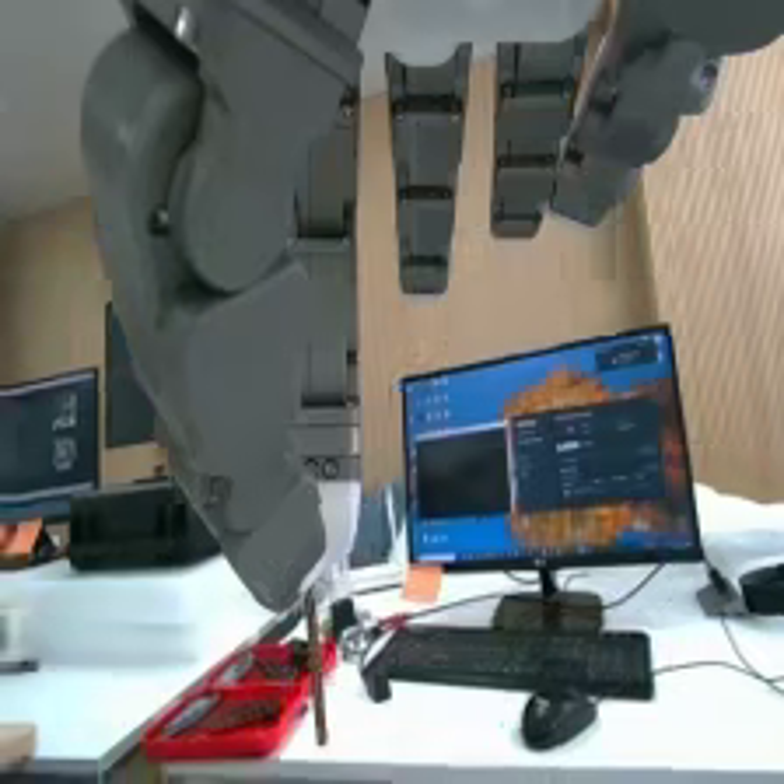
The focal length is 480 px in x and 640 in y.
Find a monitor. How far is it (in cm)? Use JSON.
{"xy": [575, 453], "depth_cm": 90.8}
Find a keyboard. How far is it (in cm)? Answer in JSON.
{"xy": [617, 666], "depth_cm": 68.5}
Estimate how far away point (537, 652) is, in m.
0.763
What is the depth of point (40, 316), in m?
3.956
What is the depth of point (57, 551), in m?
1.430
